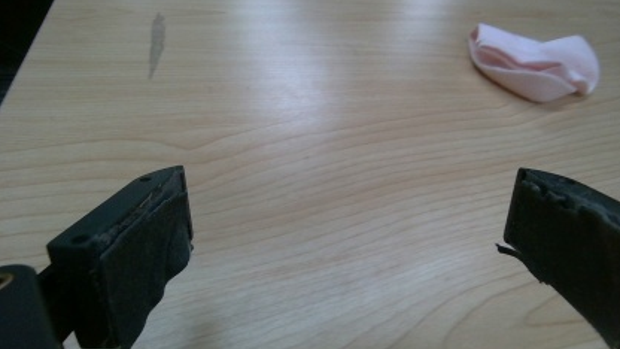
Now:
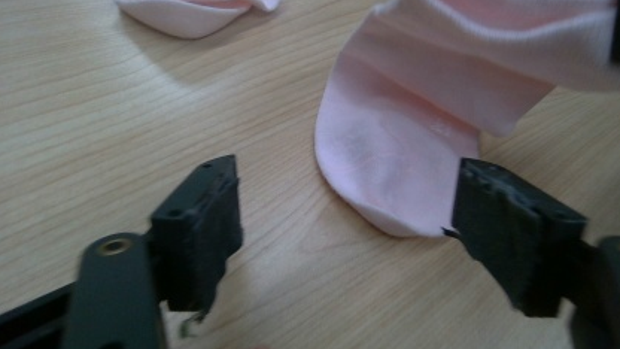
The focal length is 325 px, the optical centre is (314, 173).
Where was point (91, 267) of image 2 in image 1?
on the gripper
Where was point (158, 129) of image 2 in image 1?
[545, 157]
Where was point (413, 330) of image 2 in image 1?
out of view
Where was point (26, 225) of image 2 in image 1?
[497, 194]
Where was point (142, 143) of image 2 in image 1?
[540, 164]
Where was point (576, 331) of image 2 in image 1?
on the gripper
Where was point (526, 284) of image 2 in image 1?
on the gripper
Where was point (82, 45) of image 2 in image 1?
[469, 91]
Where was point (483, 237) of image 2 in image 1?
on the gripper
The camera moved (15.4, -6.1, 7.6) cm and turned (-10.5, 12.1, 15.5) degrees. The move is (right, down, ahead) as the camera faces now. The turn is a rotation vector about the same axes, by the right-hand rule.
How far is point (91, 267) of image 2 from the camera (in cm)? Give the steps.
In image 1: it moves with the camera, so can't triangulate
Estimated depth ≈ 6.0 cm
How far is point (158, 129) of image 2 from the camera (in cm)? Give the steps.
In image 1: (545, 157)
Lens distortion: small
With the camera's turn undone = (545, 157) rotated by (10.5, -12.1, -15.5) degrees = (442, 53)
Disparity in x = 442 − 158 = 284 px
Pixels from centre = 442 − 314 = 128 px
Depth = (focal length × move right − pixels from centre × move ahead) / disparity = (325 × 15.4 − 128 × 7.6) / 284 = (5005 − 972.8) / 284 = 4032.2 / 284 = 14.2 cm
